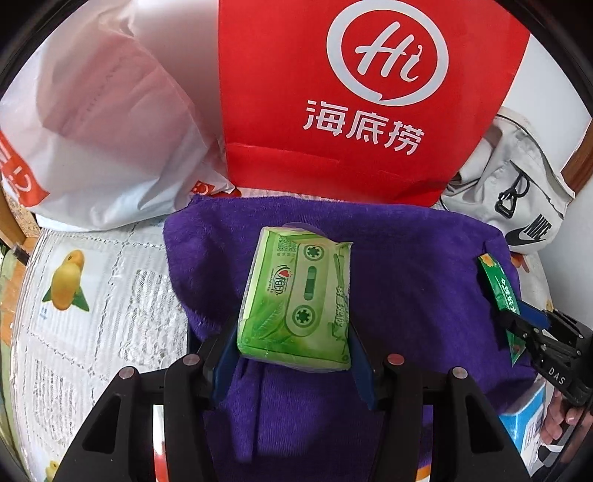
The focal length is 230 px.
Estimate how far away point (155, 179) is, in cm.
14.9
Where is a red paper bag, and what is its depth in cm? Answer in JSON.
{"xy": [371, 101], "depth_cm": 12.6}
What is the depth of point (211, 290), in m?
0.136
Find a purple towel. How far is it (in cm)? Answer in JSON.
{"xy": [282, 424], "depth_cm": 12.3}
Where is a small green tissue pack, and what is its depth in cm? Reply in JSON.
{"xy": [293, 318], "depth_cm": 9.5}
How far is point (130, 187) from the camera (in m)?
0.136
